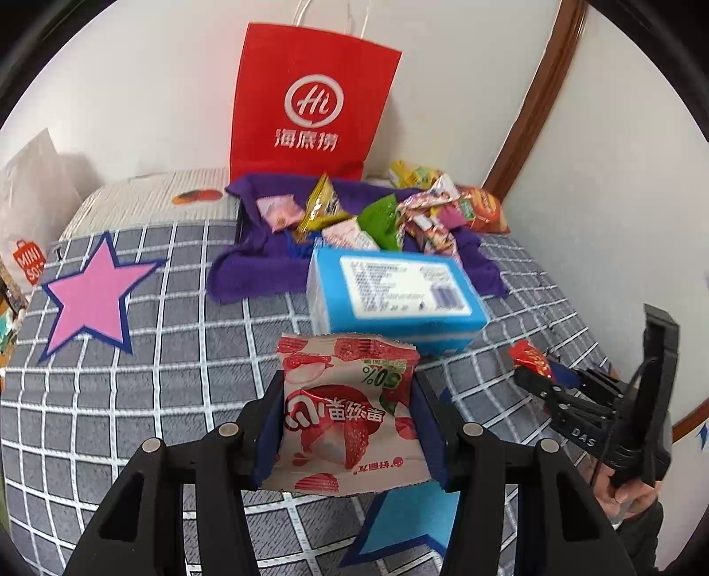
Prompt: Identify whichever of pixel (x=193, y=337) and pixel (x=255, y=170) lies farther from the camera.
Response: Pixel (x=255, y=170).

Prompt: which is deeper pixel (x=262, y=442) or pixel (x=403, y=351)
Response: Pixel (x=403, y=351).

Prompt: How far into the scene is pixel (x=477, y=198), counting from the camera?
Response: About 470 millimeters.

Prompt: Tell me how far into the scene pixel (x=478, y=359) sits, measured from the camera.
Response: About 267 millimeters.

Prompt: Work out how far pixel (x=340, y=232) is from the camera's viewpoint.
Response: About 312 millimeters.

